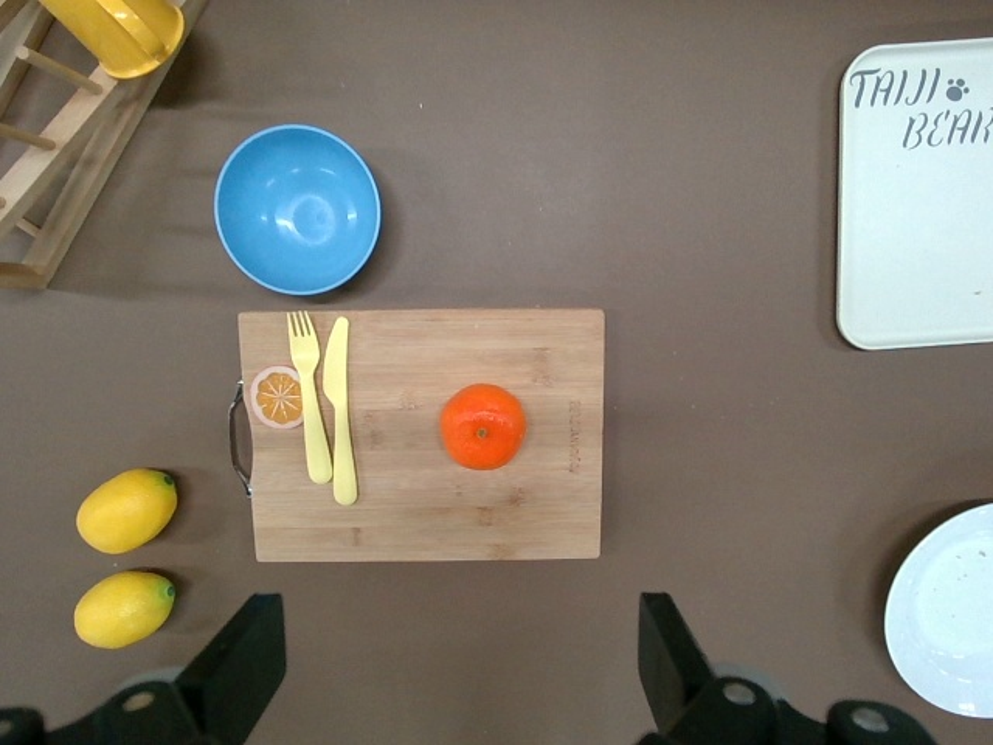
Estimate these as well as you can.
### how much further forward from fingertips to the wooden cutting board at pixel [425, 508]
Approx. 39.6 cm.

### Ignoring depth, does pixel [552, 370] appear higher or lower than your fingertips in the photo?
Higher.

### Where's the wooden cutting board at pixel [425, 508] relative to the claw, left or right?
Left.

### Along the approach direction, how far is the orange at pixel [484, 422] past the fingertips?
Approx. 33.3 cm.

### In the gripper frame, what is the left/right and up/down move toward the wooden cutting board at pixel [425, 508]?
Left 6.2 cm, down 9.4 cm.

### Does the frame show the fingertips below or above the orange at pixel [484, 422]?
Below.

